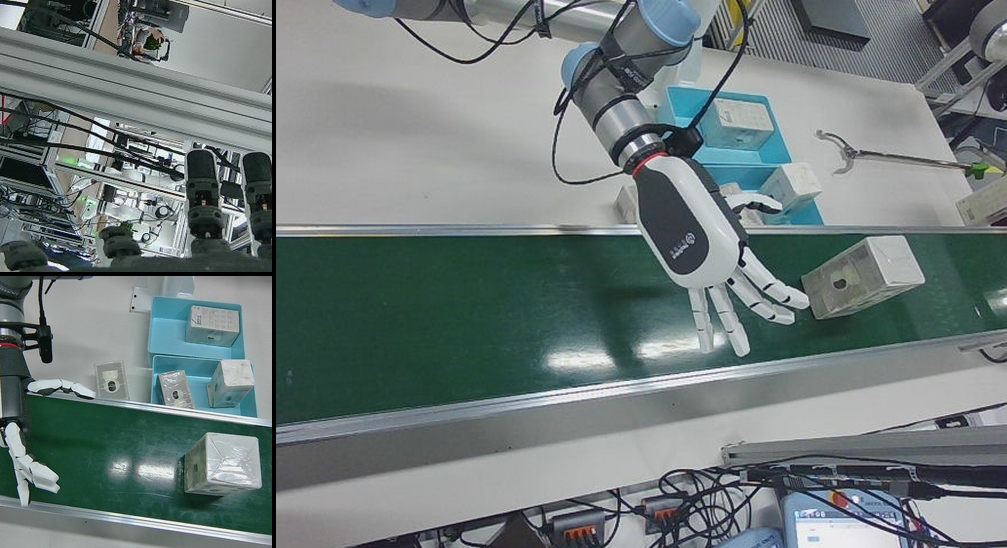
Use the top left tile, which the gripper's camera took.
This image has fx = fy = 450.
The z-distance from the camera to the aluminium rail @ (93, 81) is 44.7 cm.
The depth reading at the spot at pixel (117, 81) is 44.9 cm.
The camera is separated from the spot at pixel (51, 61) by 45.2 cm.
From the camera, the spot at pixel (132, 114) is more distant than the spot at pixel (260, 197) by 14.0 cm.
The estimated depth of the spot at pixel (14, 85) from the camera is 44.7 cm.
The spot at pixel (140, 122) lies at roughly 45.0 cm from the camera.
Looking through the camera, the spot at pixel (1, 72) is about 44.8 cm away.
